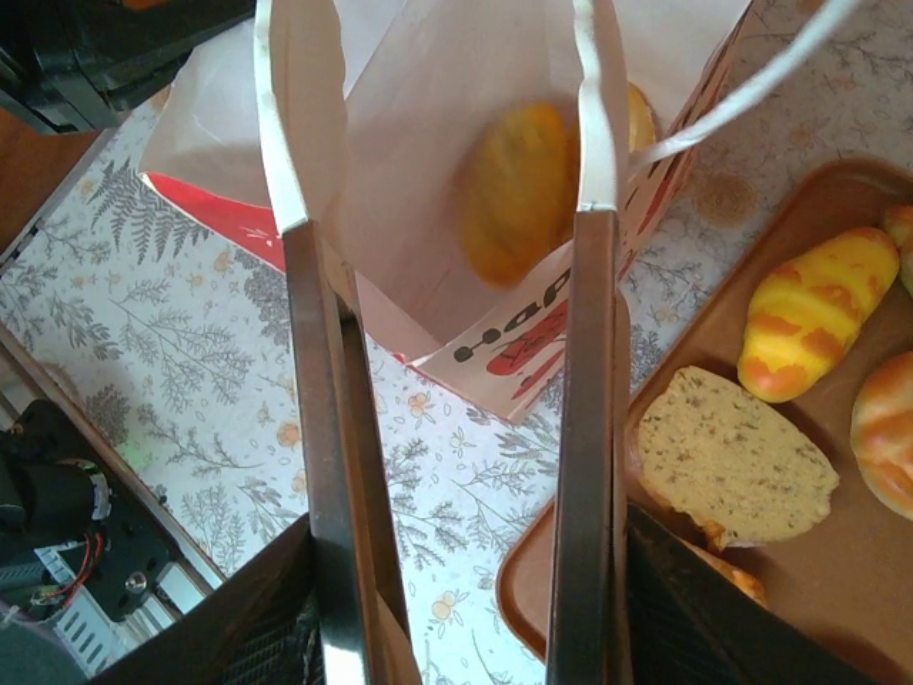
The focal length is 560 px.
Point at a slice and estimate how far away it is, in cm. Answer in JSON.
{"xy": [735, 457], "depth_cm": 32.4}
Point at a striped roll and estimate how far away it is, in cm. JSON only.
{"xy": [806, 314], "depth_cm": 31.6}
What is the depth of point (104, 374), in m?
0.48
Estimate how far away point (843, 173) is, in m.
0.36
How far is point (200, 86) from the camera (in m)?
0.17
